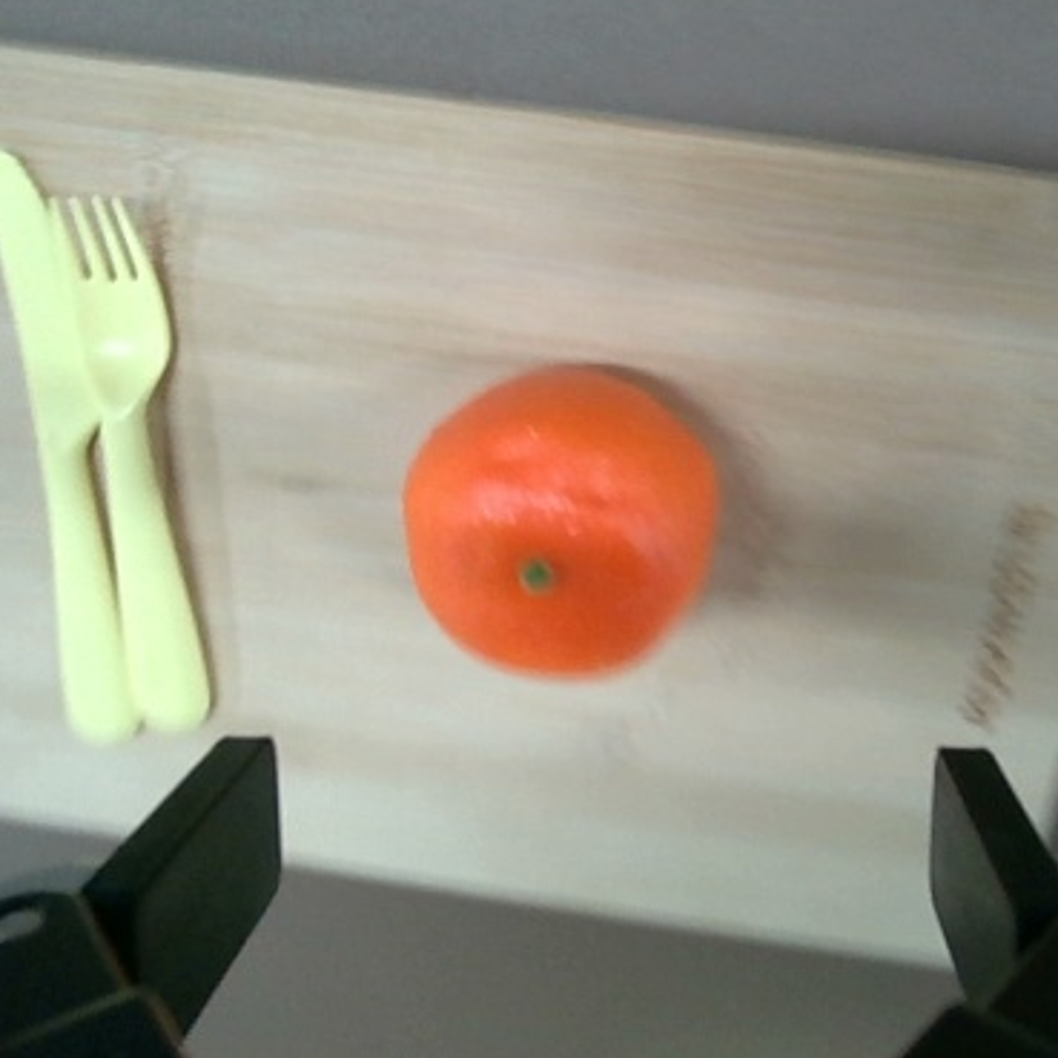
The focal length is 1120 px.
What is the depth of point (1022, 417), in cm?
28.5
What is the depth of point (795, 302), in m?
0.281
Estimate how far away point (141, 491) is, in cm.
30.1
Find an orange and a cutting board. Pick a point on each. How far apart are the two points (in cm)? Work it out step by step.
Orange: at (563, 497), depth ≈ 24.5 cm
Cutting board: at (918, 354), depth ≈ 28.2 cm
Difference across the image ≈ 9.2 cm
Depth difference = 28.2 - 24.5 = 3.7 cm
Straight-line distance = √(difference across the image² + depth difference²) = √(9.2² + 3.7²) = 9.9 cm
